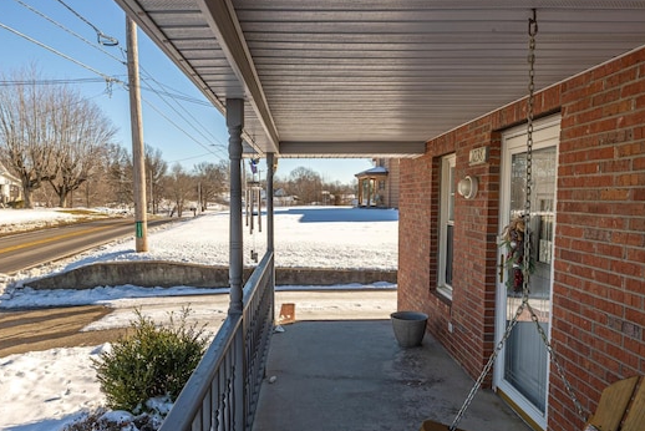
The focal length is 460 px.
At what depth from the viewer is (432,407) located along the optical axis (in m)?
3.59

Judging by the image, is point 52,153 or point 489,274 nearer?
point 489,274

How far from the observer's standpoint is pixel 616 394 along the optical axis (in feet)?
6.30

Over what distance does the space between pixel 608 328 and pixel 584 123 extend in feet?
3.73

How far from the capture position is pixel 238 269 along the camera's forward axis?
284 cm

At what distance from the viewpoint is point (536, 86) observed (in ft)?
10.1

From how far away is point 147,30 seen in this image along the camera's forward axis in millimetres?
1801

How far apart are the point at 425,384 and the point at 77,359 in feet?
16.1

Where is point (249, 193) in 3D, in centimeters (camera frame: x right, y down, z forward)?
(-180, -53, 1128)

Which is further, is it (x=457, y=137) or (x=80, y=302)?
(x=80, y=302)

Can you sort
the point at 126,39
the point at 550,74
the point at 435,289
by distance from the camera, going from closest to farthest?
the point at 550,74, the point at 435,289, the point at 126,39

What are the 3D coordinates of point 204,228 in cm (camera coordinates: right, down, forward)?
(-543, 61, 2093)

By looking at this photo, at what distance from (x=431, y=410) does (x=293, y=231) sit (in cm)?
1586

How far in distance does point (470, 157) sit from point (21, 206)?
44.0 meters

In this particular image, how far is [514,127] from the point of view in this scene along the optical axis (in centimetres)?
374

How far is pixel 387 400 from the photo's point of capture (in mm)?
3698

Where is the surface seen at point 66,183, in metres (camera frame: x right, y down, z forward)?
(-22.27, -2.75, 39.11)

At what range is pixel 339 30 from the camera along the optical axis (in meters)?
2.00

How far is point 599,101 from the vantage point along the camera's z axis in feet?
8.46

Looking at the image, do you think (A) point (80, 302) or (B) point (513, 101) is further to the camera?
(A) point (80, 302)

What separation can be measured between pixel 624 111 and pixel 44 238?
2155 cm

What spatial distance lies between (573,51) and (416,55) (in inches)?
29.4

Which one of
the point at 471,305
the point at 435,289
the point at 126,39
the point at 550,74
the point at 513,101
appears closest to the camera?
the point at 550,74
